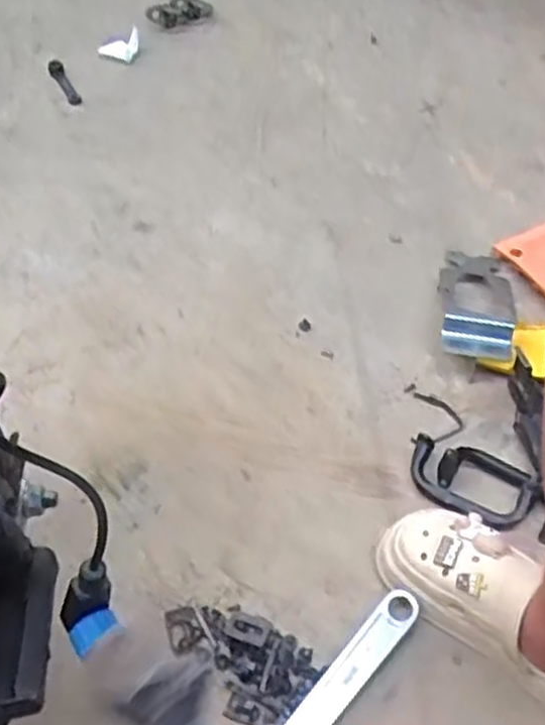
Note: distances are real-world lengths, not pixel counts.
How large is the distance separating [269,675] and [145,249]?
61.7 centimetres

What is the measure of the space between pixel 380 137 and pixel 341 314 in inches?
16.00

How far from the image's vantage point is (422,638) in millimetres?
798

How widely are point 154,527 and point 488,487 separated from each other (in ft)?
1.281

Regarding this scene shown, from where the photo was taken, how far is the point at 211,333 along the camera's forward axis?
3.420ft

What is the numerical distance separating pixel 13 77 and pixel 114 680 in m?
1.070

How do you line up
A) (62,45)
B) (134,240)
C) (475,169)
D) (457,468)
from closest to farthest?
(457,468)
(134,240)
(475,169)
(62,45)

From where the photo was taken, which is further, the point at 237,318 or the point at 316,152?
the point at 316,152

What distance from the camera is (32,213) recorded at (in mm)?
1189

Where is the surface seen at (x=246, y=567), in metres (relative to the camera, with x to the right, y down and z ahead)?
(-0.027, 0.215, 0.842)

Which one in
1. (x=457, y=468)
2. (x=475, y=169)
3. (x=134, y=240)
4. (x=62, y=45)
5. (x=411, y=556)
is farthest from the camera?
(x=62, y=45)

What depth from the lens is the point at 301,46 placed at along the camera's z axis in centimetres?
146.1

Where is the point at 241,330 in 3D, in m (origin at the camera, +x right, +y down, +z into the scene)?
(-0.040, -0.043, 1.044)

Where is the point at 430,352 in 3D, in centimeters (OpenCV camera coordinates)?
(21.0, -1.3, 104.2)

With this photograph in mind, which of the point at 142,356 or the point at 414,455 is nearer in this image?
the point at 414,455

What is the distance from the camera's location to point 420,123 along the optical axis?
4.394 ft

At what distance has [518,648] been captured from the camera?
74.5cm

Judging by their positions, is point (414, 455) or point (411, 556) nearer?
point (411, 556)

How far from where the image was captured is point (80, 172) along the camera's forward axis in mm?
1242

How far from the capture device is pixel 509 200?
126.2cm

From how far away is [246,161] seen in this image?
123.8 centimetres

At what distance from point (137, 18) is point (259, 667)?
1.211 metres

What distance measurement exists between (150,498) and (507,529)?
1.309 feet
